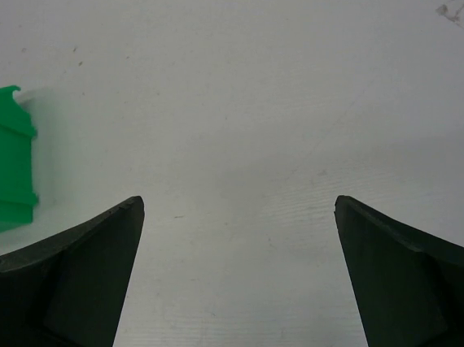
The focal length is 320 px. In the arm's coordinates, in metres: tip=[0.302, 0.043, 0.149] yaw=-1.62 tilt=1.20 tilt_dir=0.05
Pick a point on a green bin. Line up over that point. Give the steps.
Green bin: pixel (6, 200)
Where the gripper would land: (286, 227)
Gap right in the picture ≈ -0.285 m
Gap up in the picture ≈ 0.029 m
Picture right, in the arm's axes = (cos(yaw), sin(yaw)) = (cos(-1.62), sin(-1.62)) = (-0.049, -0.999)
Picture up, in the arm's axes = (-sin(yaw), cos(yaw)) = (0.999, -0.049)
Move = gap right · picture right + gap up · picture up = -0.285 · (-0.049, -0.999) + 0.029 · (0.999, -0.049) = (0.043, 0.283) m
Target = tip + move = (0.302, 0.043) + (0.043, 0.283) = (0.345, 0.326) m
Length of the move = √(0.043² + 0.283²) = 0.286 m
Lined up to begin with (within 0.02 m)? 0.286 ≥ 0.02, so no
